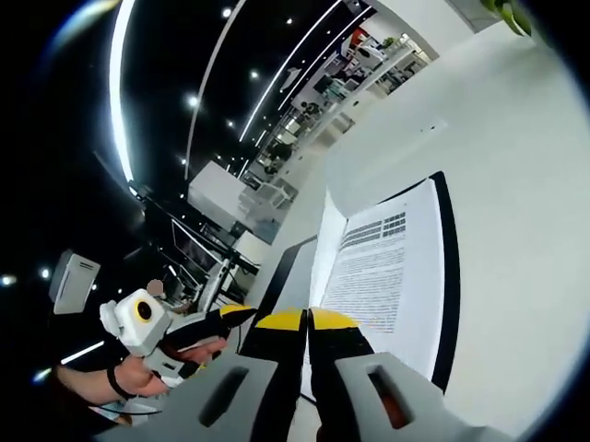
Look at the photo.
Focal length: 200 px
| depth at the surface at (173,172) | 138.2 in |
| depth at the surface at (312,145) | 104.6 in |
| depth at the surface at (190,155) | 144.5 in |
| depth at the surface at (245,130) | 183.8 in |
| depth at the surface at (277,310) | 15.5 in |
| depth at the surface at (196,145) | 146.9 in |
